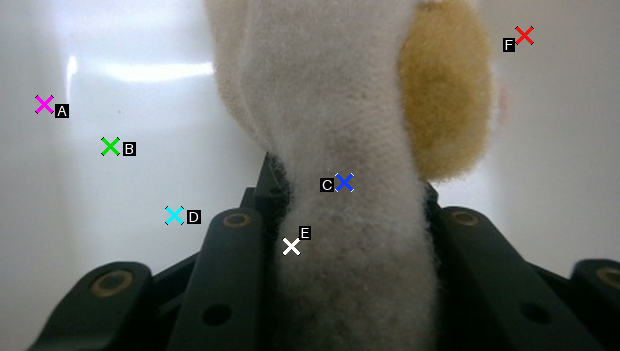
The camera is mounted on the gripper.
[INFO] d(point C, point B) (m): 0.11
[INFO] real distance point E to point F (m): 0.18
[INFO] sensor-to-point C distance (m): 0.07
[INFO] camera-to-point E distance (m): 0.07
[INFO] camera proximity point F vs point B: point B
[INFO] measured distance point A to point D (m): 0.07
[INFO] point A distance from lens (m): 0.13
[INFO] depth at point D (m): 0.14
